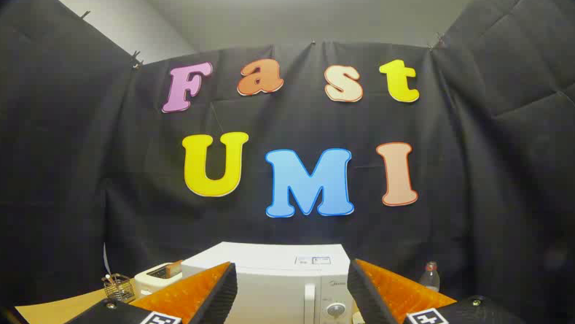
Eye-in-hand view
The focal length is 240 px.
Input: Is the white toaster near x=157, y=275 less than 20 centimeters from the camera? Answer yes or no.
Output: no
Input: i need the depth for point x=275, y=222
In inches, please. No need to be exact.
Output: 35
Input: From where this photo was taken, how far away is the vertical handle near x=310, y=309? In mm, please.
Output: 387
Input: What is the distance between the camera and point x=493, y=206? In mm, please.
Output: 582
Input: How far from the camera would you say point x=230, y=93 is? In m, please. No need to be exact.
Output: 1.05
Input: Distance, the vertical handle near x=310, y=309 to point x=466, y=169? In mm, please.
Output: 807
